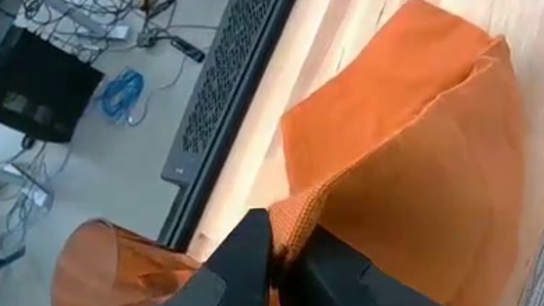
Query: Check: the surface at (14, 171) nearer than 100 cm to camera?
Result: No.
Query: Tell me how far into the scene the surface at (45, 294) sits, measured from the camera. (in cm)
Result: 207 cm.
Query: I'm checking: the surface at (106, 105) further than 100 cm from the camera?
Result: Yes.
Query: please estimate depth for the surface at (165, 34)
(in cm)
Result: 224 cm.
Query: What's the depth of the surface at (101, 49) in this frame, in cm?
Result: 258 cm.
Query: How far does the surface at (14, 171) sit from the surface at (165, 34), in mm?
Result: 1367 mm.
